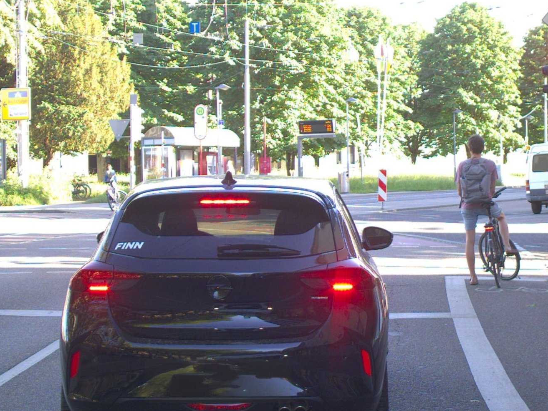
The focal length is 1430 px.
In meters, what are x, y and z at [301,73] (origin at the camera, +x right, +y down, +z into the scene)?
(1.51, -7.08, 77.32)

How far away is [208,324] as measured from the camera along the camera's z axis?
6.97 metres

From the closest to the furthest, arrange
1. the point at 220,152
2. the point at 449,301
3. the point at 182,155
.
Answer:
the point at 449,301 < the point at 182,155 < the point at 220,152

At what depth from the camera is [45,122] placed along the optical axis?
65.0m

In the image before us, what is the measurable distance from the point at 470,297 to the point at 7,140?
42298 mm

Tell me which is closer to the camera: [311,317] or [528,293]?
[311,317]

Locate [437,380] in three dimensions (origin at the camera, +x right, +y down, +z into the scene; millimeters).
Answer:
(1156, 1231, 10124)

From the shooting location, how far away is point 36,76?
5596 centimetres

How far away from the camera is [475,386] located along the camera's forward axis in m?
9.81

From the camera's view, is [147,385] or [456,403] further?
[456,403]

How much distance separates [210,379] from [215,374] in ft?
0.16

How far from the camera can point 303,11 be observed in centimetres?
7460

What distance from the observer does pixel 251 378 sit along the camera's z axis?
6.92 m

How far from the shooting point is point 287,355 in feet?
22.7

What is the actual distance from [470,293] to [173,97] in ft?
200

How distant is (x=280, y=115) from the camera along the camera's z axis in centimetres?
7593

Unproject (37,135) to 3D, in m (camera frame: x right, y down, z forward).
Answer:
(-9.24, -2.70, 56.09)

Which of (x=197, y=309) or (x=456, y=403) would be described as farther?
(x=456, y=403)

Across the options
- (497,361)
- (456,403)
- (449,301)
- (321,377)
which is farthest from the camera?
(449,301)

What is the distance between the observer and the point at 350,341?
7029 mm

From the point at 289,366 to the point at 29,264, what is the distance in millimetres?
14848

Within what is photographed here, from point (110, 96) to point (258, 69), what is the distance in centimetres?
1332

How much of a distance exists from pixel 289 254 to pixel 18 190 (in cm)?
4984
